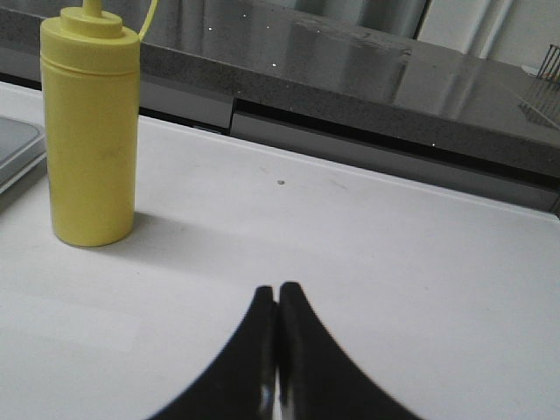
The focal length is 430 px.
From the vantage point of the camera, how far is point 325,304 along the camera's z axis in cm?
35.3

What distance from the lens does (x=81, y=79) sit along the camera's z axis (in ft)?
0.90

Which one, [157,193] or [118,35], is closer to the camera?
[118,35]

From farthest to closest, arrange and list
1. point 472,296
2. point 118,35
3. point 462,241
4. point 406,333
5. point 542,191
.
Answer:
point 542,191 → point 462,241 → point 472,296 → point 406,333 → point 118,35

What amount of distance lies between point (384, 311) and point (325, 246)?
0.289ft

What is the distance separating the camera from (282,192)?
49.1 centimetres

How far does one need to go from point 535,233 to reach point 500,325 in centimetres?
21.8

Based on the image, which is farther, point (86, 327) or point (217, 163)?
point (217, 163)

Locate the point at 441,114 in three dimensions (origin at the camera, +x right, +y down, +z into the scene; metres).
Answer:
(0.207, -0.108, 0.547)

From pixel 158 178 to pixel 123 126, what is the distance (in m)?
0.16

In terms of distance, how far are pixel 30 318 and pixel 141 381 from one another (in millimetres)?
87

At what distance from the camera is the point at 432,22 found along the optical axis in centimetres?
105.4

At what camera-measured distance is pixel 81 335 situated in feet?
0.92

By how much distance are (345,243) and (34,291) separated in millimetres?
271

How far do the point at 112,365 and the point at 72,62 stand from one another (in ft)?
0.62

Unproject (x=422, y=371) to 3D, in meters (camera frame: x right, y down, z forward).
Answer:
(0.105, 0.124, 0.315)

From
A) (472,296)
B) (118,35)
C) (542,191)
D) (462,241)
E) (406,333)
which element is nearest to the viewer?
(118,35)

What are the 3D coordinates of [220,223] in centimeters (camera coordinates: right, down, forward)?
(-5.5, 2.3, 41.5)

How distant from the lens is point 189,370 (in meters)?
0.28

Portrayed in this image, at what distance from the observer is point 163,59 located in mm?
530

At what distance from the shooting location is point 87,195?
320mm

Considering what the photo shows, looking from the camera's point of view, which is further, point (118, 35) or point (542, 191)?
point (542, 191)

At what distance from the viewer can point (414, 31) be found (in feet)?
3.60
